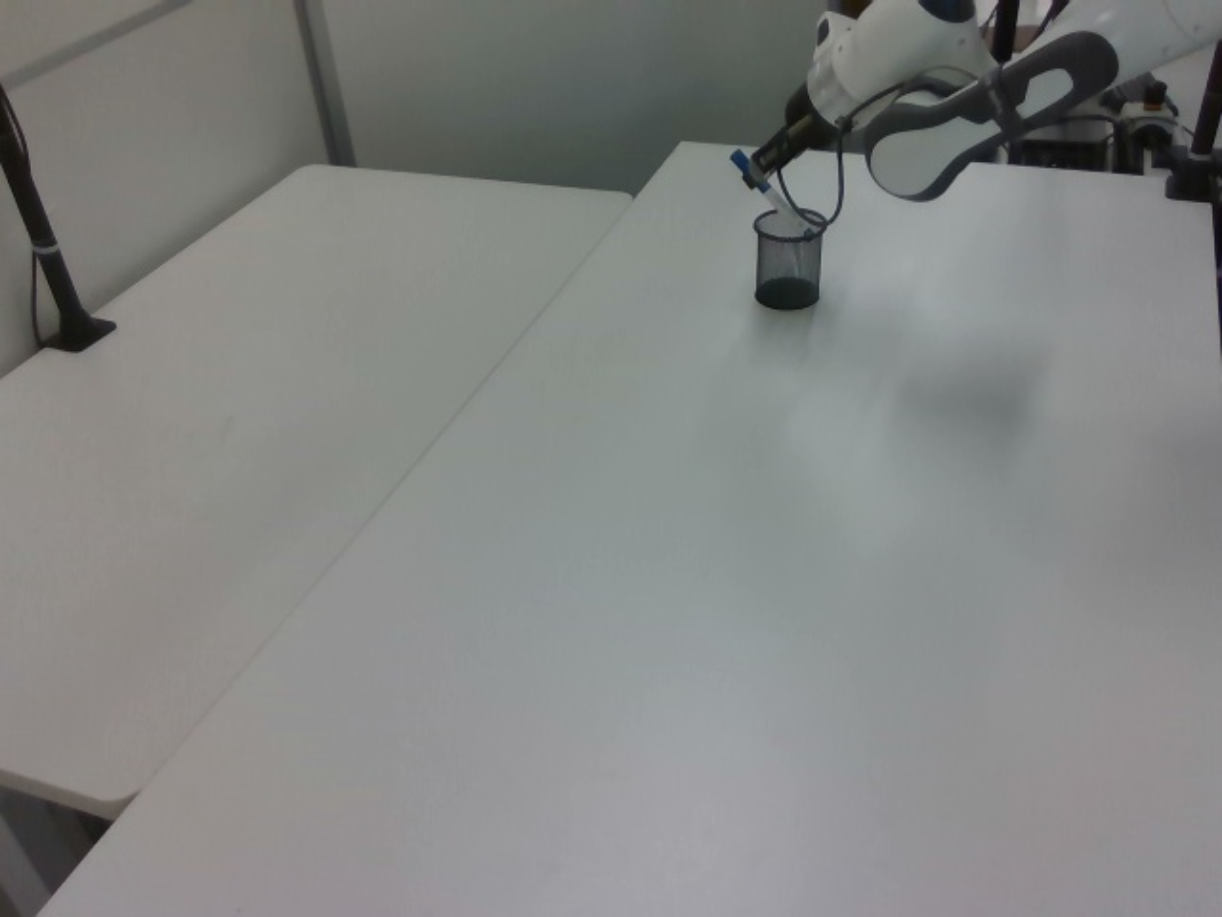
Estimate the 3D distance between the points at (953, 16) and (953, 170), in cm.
14.6
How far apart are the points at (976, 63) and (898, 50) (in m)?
0.078
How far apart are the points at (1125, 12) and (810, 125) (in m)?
0.373
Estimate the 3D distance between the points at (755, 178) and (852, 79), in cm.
22.5
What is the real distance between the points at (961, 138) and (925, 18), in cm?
12.6
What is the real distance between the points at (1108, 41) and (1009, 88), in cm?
8.8
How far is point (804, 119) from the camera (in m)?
1.281
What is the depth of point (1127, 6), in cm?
97.0
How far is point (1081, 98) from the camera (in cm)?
101.4
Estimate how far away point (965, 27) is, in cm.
111.9
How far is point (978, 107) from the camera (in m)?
1.061
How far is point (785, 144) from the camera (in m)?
1.320
